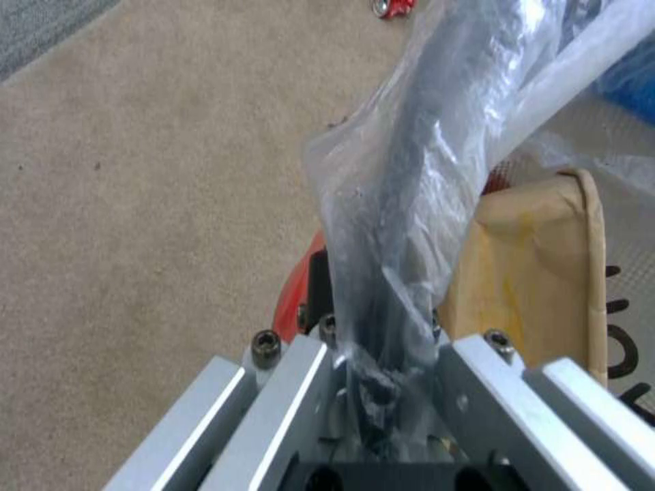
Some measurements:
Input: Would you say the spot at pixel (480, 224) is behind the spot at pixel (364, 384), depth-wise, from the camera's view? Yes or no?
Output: Yes
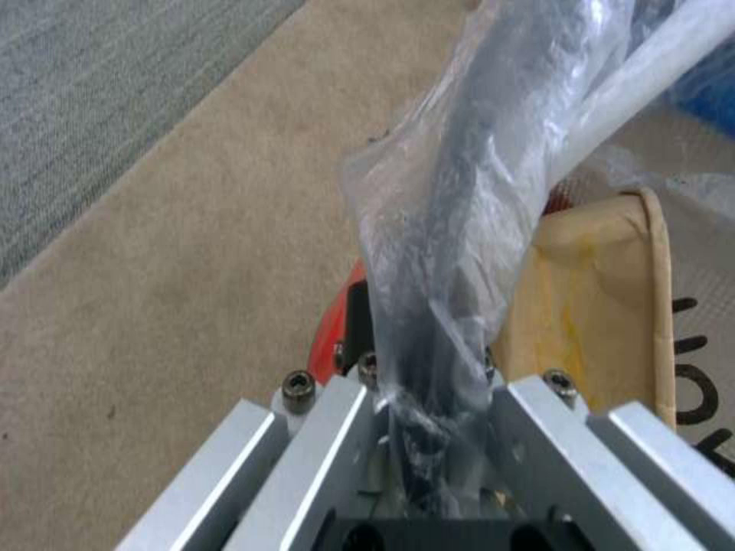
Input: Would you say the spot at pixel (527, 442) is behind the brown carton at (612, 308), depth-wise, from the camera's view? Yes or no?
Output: No
